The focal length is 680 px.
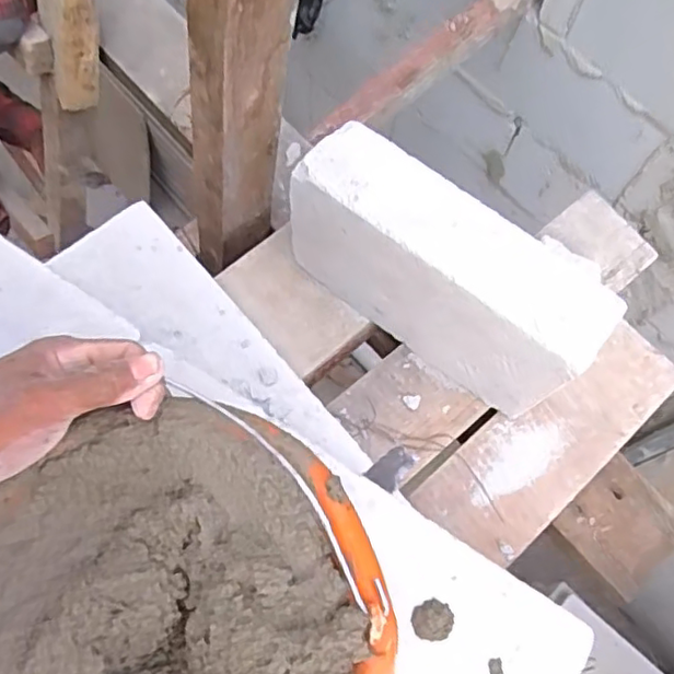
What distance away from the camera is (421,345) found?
27.51 inches

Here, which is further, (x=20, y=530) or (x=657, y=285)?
(x=657, y=285)

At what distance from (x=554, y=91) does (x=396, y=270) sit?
2.540ft

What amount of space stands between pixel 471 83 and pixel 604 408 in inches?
31.33

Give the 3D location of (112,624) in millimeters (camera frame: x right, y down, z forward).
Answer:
(-117, 149, 355)

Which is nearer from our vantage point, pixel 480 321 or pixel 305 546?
pixel 305 546

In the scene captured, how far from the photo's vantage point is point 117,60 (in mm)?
893

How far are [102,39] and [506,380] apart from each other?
71.7 centimetres

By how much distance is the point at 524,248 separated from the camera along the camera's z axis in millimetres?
571

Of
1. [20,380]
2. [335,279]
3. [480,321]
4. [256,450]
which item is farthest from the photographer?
[335,279]

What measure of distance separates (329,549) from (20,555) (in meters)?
0.170

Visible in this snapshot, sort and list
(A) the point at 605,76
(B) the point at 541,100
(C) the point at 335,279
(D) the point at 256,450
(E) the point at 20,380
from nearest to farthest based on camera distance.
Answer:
1. (E) the point at 20,380
2. (D) the point at 256,450
3. (C) the point at 335,279
4. (A) the point at 605,76
5. (B) the point at 541,100

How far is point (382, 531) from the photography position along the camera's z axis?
524 mm

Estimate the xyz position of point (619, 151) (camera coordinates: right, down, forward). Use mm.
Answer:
(478, -314, 1153)

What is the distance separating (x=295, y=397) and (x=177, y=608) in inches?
11.23

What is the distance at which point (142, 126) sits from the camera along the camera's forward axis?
6.823ft

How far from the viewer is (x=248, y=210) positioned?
75.8 centimetres

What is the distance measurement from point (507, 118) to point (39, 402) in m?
1.186

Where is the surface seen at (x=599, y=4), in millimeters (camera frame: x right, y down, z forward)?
(393, -498, 1024)

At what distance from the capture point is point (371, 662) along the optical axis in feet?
1.154

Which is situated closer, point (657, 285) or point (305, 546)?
point (305, 546)

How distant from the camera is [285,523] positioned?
37.6 centimetres

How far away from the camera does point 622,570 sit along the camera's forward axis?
0.736 metres
